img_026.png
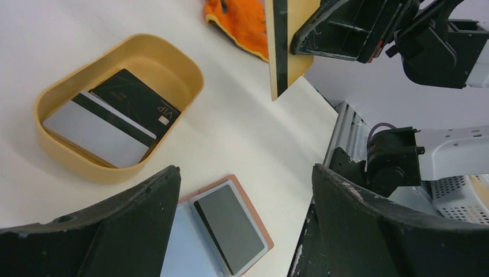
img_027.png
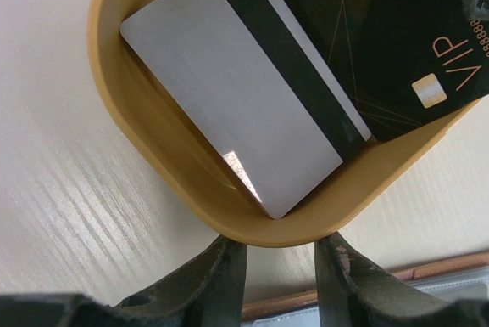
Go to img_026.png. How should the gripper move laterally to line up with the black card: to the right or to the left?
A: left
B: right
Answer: A
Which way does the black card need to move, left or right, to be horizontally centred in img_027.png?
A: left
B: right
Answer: A
